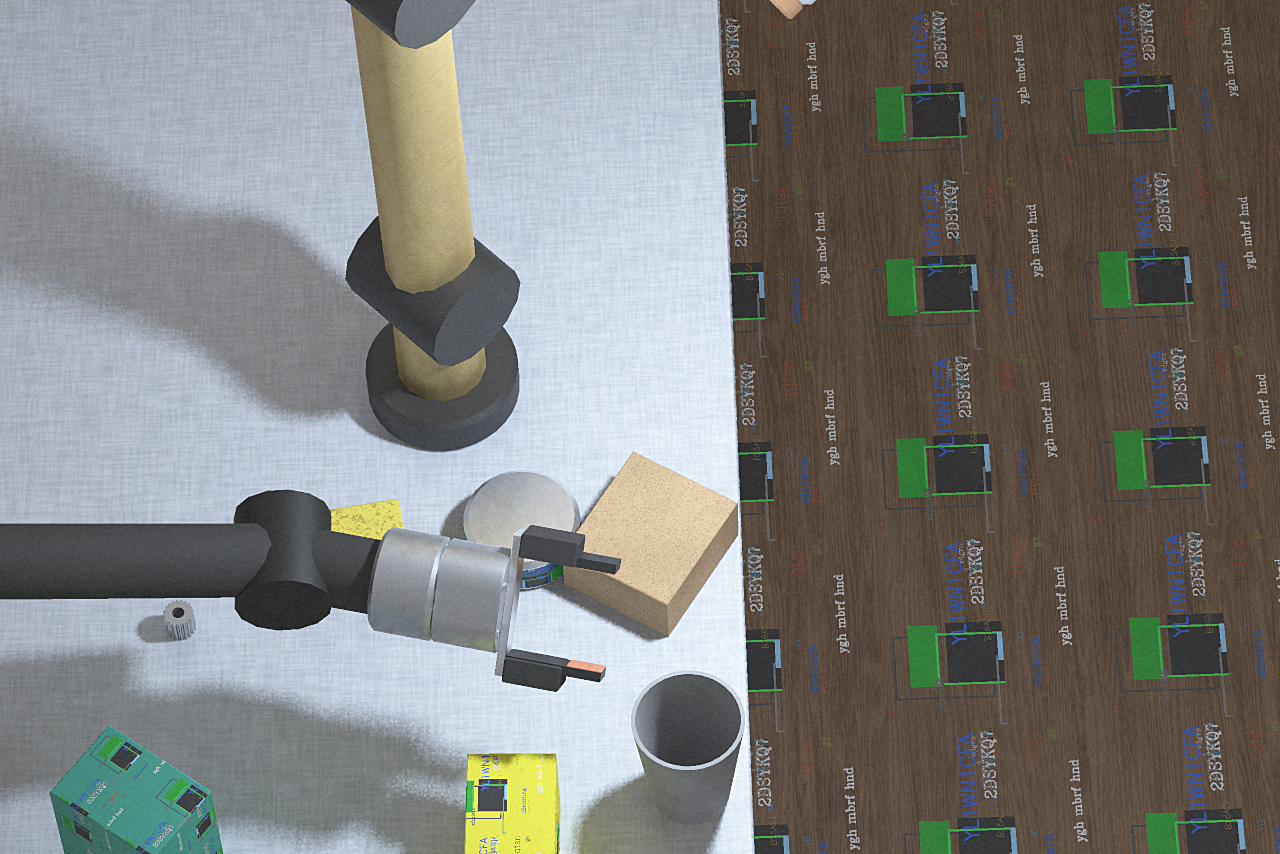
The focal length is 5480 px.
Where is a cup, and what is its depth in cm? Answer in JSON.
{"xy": [688, 743], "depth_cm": 388.5}
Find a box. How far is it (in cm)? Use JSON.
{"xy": [654, 542], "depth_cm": 394.6}
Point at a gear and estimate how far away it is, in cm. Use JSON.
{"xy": [179, 620], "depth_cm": 395.0}
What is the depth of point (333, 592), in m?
3.783
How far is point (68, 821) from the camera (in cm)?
373.3
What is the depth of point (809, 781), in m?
4.799
